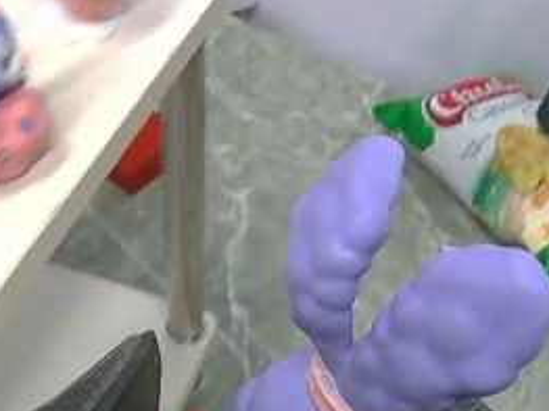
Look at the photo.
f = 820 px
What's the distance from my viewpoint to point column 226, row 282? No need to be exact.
0.72 m
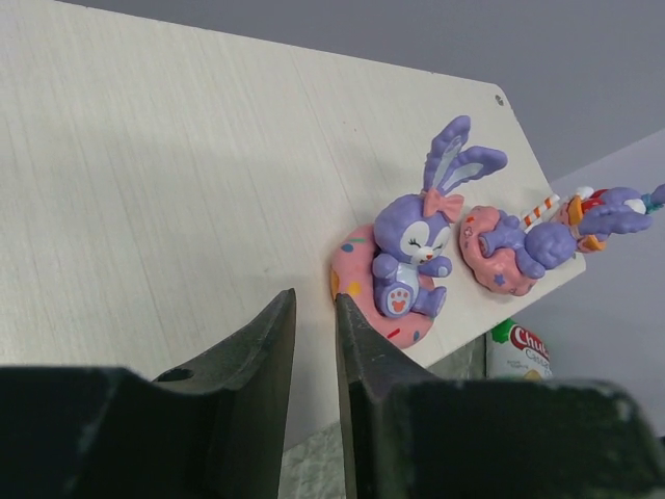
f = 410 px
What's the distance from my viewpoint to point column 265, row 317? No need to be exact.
0.11 m
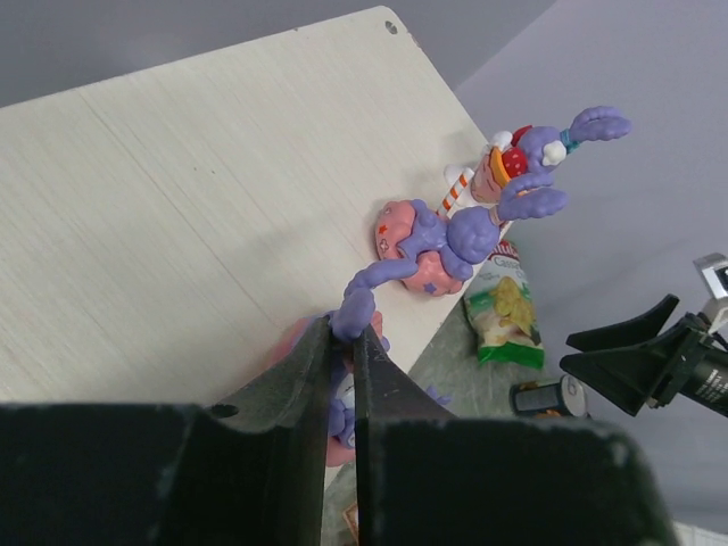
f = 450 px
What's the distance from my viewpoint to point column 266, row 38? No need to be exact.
0.26 m
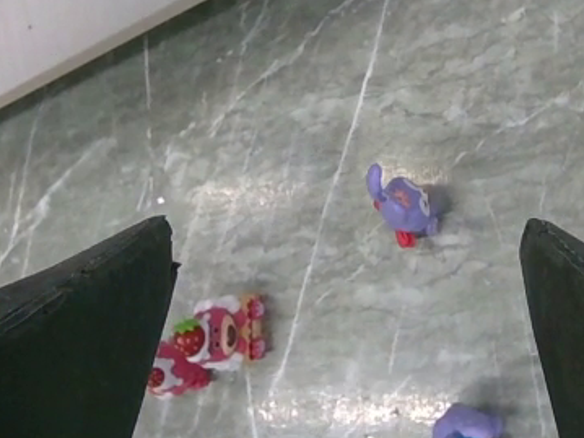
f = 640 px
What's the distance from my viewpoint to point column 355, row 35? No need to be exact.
0.46 m
